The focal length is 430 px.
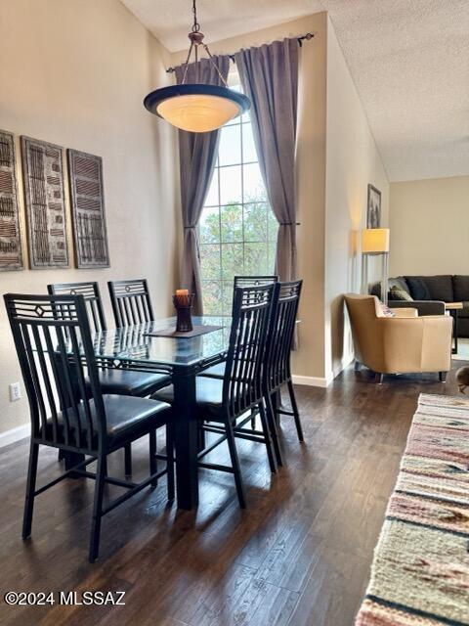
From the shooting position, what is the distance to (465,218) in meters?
7.44

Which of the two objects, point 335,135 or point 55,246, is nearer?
point 55,246

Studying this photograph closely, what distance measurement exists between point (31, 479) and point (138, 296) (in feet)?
5.49

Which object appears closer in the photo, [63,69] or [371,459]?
[371,459]

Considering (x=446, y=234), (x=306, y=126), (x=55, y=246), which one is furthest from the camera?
(x=446, y=234)

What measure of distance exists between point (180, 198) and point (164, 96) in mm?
2283

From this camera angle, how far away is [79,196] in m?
3.42

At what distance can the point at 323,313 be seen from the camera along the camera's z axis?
3984mm

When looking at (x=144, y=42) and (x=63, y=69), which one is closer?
(x=63, y=69)

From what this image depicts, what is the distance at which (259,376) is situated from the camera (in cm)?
241

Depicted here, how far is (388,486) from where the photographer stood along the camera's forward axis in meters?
2.24

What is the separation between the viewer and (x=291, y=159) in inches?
153

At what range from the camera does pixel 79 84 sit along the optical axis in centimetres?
339

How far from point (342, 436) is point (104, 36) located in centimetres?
375

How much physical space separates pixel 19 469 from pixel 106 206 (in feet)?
7.23

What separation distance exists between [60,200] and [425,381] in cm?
363

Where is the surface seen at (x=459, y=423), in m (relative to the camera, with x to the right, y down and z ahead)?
(1.60, 0.78, 3.04)

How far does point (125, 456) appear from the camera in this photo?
2.44m

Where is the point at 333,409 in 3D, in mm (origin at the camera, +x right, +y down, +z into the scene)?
(795, 771, 3430)

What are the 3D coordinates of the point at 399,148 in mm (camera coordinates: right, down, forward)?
(2527, -2527, 6566)

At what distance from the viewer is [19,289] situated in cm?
296

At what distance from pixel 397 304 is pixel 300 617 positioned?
15.4ft

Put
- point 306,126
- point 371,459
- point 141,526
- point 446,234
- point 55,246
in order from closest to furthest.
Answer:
point 141,526
point 371,459
point 55,246
point 306,126
point 446,234
